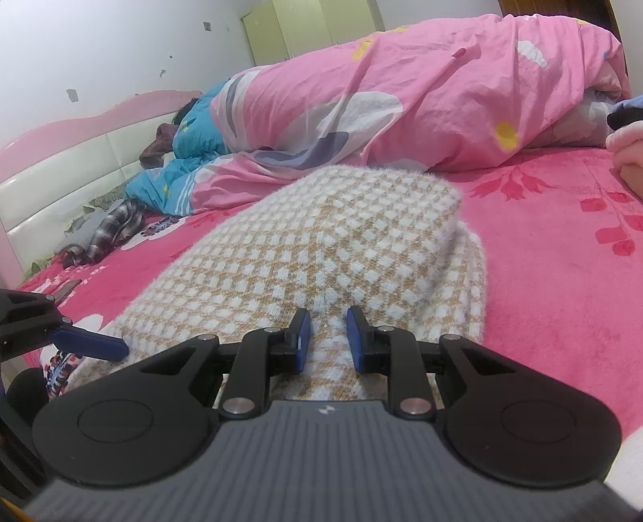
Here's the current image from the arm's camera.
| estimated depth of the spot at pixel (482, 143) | 16.2 in |
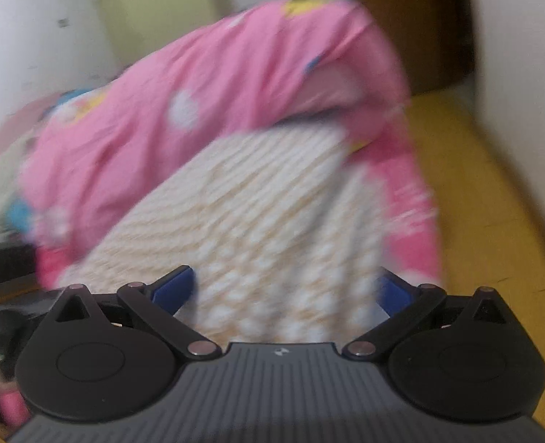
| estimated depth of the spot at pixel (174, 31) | 64.5 in |
